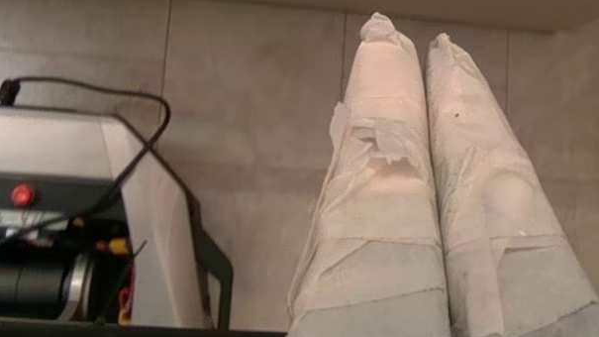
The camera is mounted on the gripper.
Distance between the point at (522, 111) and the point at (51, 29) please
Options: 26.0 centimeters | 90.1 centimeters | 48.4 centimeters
90.1 centimeters
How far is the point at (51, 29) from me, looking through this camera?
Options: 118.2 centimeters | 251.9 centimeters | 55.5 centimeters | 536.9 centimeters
118.2 centimeters
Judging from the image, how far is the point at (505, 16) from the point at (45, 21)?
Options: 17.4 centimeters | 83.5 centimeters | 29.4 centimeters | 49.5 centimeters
83.5 centimeters
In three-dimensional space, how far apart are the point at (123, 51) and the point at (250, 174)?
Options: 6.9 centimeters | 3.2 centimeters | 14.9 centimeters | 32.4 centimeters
32.4 centimeters
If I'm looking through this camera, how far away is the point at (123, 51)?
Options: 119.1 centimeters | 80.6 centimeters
119.1 centimeters
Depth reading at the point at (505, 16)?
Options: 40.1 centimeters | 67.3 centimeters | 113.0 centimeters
113.0 centimeters
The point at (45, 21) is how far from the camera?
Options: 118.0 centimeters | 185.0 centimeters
118.0 centimeters
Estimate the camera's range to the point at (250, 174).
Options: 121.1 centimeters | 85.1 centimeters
121.1 centimeters
